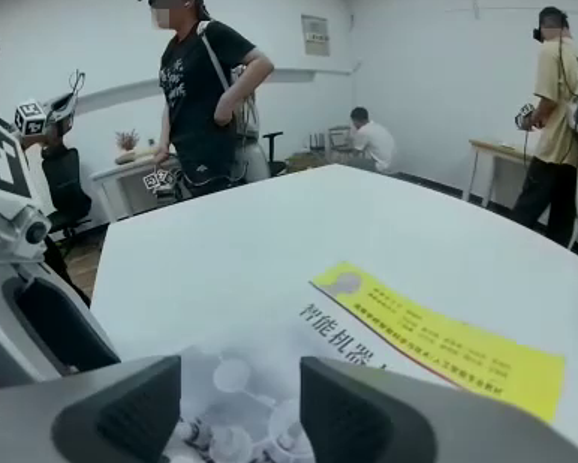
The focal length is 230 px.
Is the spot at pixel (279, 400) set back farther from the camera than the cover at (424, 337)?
No.
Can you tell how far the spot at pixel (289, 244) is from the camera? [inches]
About 11.1 inches.
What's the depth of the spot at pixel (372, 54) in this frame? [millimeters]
About 2745 millimeters.
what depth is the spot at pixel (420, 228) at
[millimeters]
About 312 millimeters.
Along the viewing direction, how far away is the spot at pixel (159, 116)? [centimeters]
About 200.3 centimeters.
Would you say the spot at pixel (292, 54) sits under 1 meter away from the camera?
No.
